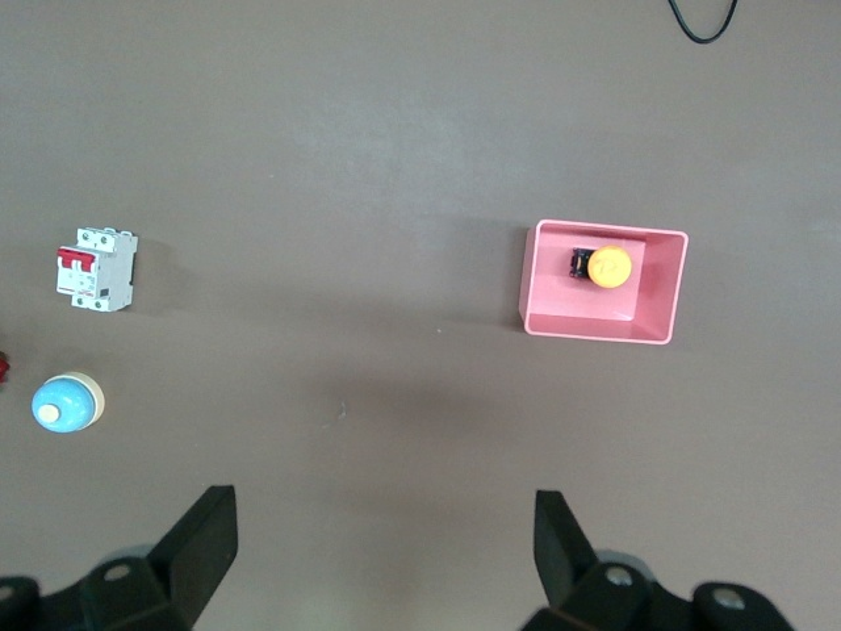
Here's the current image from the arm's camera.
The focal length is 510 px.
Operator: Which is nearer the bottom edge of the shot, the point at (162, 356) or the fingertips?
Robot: The fingertips
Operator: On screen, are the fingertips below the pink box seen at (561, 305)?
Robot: Yes
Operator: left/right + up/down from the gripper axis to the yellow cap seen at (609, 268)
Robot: Right: 18.3 centimetres; up: 6.9 centimetres
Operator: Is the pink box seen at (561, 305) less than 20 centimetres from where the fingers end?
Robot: No
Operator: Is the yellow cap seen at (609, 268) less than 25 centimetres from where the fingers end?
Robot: No
